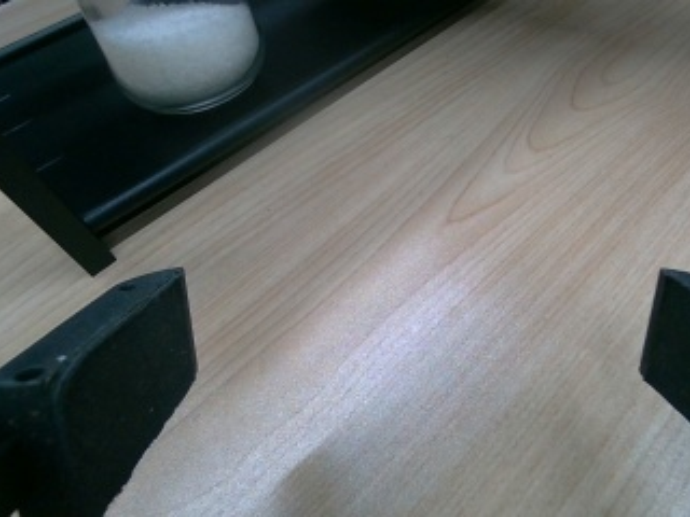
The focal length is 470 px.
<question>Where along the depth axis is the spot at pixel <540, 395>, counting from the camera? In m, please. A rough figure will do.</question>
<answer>approximately 0.11 m</answer>
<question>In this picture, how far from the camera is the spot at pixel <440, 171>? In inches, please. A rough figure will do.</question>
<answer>approximately 7 in</answer>
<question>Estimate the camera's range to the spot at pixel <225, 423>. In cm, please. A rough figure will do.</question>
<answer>approximately 12 cm</answer>
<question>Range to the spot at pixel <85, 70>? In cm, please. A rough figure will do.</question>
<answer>approximately 26 cm</answer>
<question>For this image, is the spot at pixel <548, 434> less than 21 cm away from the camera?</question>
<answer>yes</answer>
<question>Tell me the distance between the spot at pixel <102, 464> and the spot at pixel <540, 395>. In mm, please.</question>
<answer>approximately 93 mm</answer>
